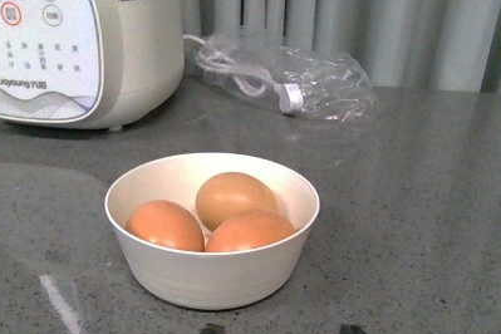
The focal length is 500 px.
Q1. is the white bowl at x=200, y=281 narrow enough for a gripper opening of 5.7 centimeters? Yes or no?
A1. no

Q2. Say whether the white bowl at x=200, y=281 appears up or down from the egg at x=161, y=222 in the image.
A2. down

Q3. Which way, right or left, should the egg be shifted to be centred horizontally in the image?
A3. right

